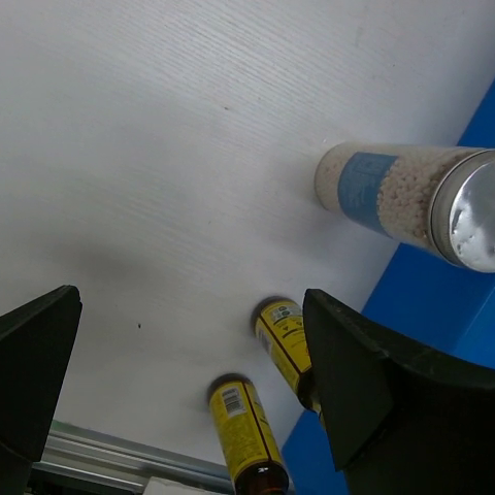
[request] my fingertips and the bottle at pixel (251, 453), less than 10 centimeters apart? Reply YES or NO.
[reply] NO
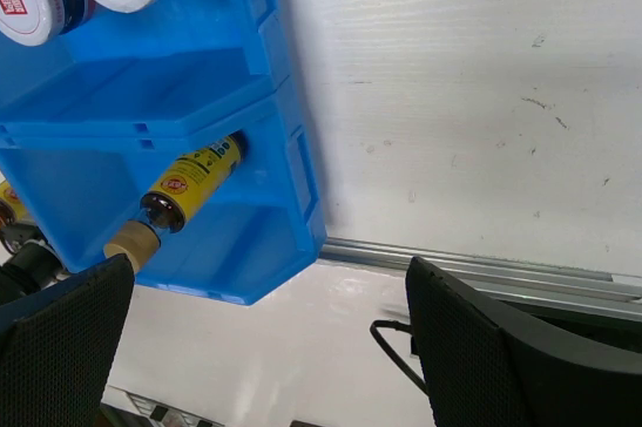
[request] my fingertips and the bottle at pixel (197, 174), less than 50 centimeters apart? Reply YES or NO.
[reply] YES
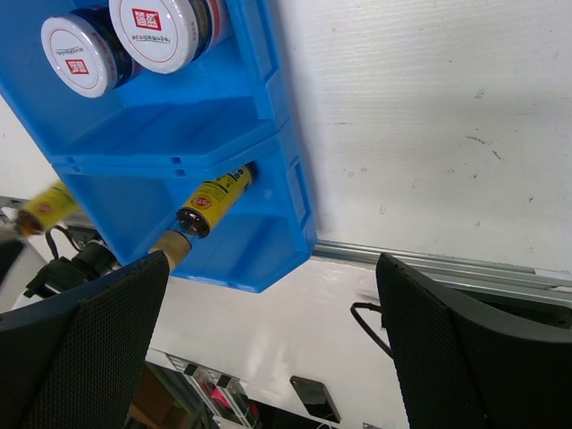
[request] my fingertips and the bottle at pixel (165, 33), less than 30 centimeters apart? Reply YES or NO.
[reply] YES
